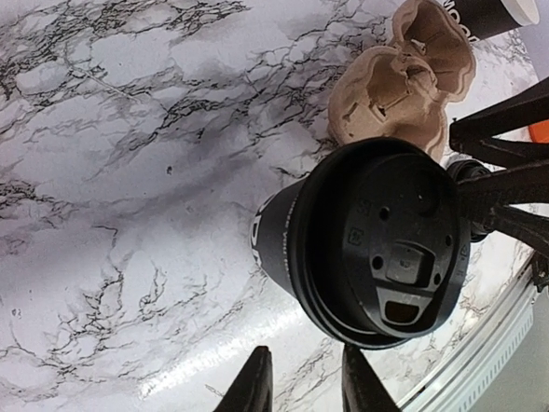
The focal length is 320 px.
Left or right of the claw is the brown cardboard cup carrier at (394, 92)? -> Right
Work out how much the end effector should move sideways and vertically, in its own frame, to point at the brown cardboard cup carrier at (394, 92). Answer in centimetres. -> 7.3 centimetres to the right, then 6.2 centimetres up
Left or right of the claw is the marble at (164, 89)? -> Left
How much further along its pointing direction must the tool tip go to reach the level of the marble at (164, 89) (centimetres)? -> ~13.8 centimetres
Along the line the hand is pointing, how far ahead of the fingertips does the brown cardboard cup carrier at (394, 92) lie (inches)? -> ~7.7 inches
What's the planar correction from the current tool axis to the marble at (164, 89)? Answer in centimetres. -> 9.5 centimetres to the left, then 7.2 centimetres up
